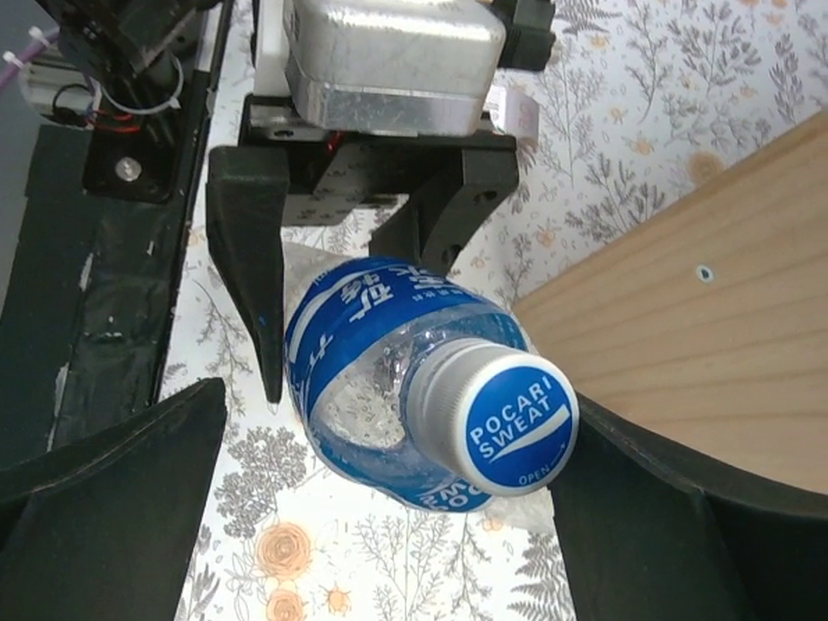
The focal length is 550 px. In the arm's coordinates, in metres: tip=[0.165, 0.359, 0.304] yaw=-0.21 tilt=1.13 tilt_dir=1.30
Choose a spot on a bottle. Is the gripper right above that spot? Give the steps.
Bottle: pixel (425, 394)
Where the gripper would land: (378, 391)
Error right in the picture ~ 0.006 m
Error up in the picture ~ -0.005 m
Picture right, in the arm's axes = (cos(yaw), sin(yaw)) = (cos(-0.21), sin(-0.21)) = (0.978, -0.208)
Picture up, in the arm's axes = (-sin(yaw), cos(yaw)) = (0.208, 0.978)
Move = error right * picture right + error up * picture up = 0.006 * (0.978, -0.208) + (-0.005) * (0.208, 0.978) = (0.005, -0.006) m
Goal = tip + move = (0.165, 0.359) + (0.005, -0.006) = (0.170, 0.353) m
Distance to move = sqrt(0.005**2 + (-0.006)**2) = 0.008 m
Lined up (within 0.02 m)? 0.008 < 0.02, so yes
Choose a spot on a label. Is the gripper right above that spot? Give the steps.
Label: pixel (523, 415)
Where the gripper would land: (378, 391)
Error right in the picture ~ 0.024 m
Error up in the picture ~ -0.010 m
Picture right, in the arm's axes = (cos(yaw), sin(yaw)) = (cos(-0.21), sin(-0.21)) = (0.978, -0.208)
Picture up, in the arm's axes = (-sin(yaw), cos(yaw)) = (0.208, 0.978)
Move = error right * picture right + error up * picture up = 0.024 * (0.978, -0.208) + (-0.010) * (0.208, 0.978) = (0.021, -0.015) m
Goal = tip + move = (0.165, 0.359) + (0.021, -0.015) = (0.186, 0.344) m
Distance to move = sqrt(0.021**2 + (-0.015)**2) = 0.026 m
Lined up (within 0.02 m)? 0.026 >= 0.02, so no
